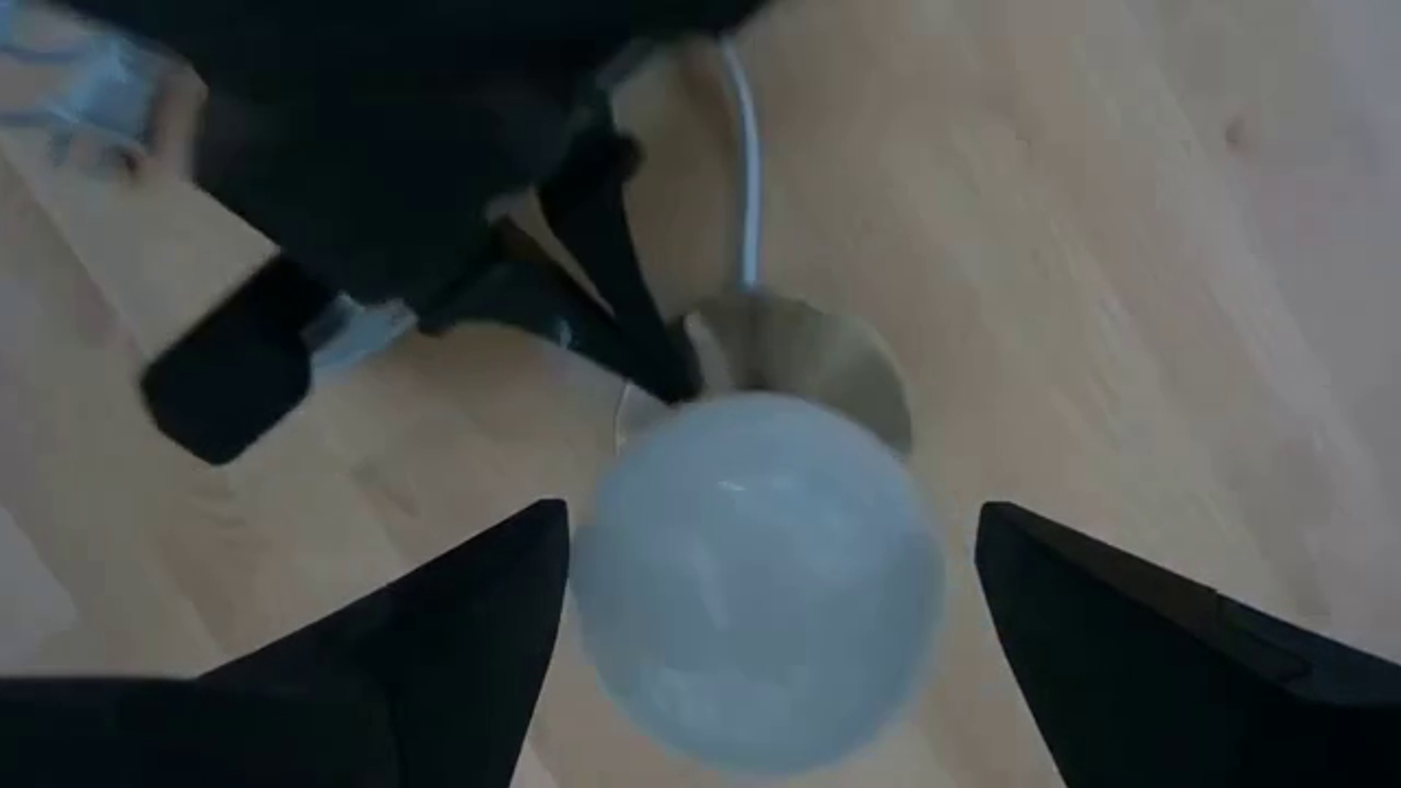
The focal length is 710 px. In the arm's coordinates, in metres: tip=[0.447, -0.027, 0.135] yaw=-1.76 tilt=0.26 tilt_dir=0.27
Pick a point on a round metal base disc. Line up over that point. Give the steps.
Round metal base disc: at (776, 346)
Going straight down, the gripper lands at: (781, 403)
Gap right in the image: about -0.003 m
Gap up in the image: about 0.019 m
Image right, in the arm's axes = (cos(yaw), sin(yaw)) = (cos(-1.76), sin(-1.76)) = (-0.188, -0.982)
Image up, in the arm's axes = (-sin(yaw), cos(yaw)) = (0.982, -0.188)
Move = gap right * image right + gap up * image up = -0.003 * (-0.188, -0.982) + 0.019 * (0.982, -0.188) = (0.019, -0.001) m
Goal = tip + move = (0.447, -0.027) + (0.019, -0.001) = (0.466, -0.028) m
Distance to move = sqrt(0.019^2 + (-0.001)^2) = 0.019 m
Lined up before the move (within 0.02 m)? 0.019 < 0.02, so yes
